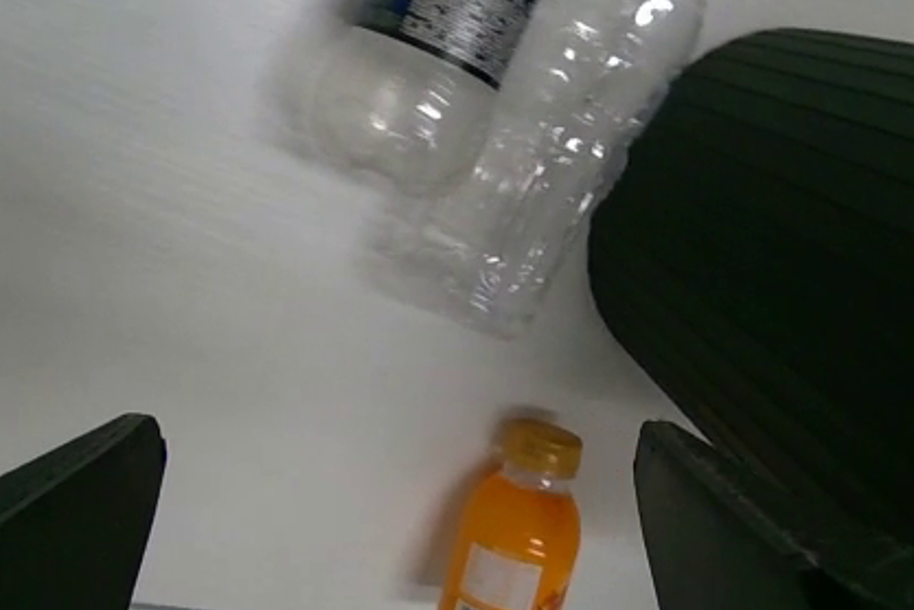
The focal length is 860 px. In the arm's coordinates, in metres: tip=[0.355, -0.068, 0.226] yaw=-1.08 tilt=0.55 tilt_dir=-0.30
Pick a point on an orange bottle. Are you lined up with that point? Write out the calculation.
Orange bottle: pixel (520, 527)
Spot straight below the gripper: (183, 129)
Offset right in the picture ≈ 0.131 m
Offset up in the picture ≈ -0.204 m
Picture right, in the arm's axes = (cos(yaw), sin(yaw)) = (cos(-1.08), sin(-1.08)) = (0.471, -0.882)
Picture up, in the arm's axes = (-sin(yaw), cos(yaw)) = (0.882, 0.471)
Move = offset right · picture right + offset up · picture up = 0.131 · (0.471, -0.882) + (-0.204) · (0.882, 0.471) = (-0.118, -0.212) m
New position = tip + move = (0.355, -0.068) + (-0.118, -0.212) = (0.237, -0.280) m
Length of the move = √((-0.118)² + (-0.212)²) = 0.243 m
Lined up (within 0.02 m)? 0.243 ≥ 0.02, so no
